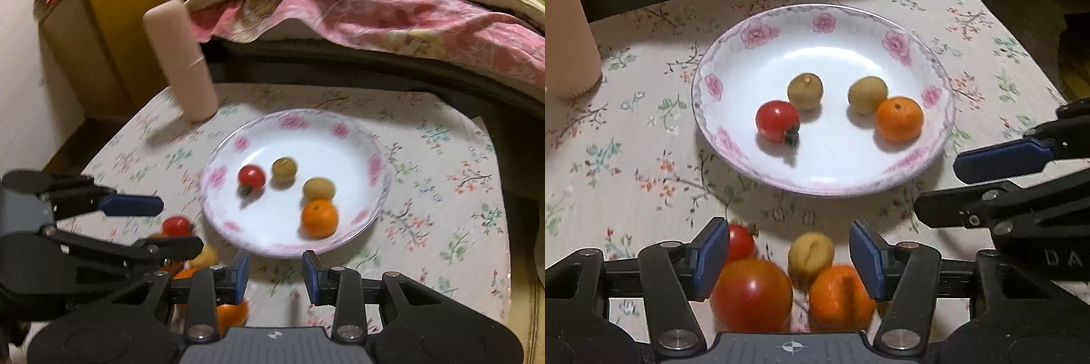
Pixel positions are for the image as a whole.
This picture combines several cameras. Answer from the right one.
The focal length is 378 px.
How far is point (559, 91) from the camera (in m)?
0.268
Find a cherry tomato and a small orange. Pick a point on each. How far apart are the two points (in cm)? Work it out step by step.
Cherry tomato: pixel (777, 121), depth ≈ 23.3 cm
Small orange: pixel (899, 119), depth ≈ 23.3 cm
Gap in the image plane ≈ 7.7 cm
Depth gap = 23.3 − 23.3 = 0.0 cm
Straight-line distance = √(gap in the image plane² + depth gap²) = √(7.7² + 0.0²) = 7.7 cm
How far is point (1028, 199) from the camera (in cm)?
10.2
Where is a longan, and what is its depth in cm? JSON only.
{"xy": [811, 253], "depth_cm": 19.1}
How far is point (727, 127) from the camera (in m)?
0.245
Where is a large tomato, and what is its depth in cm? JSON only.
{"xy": [752, 295], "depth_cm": 16.1}
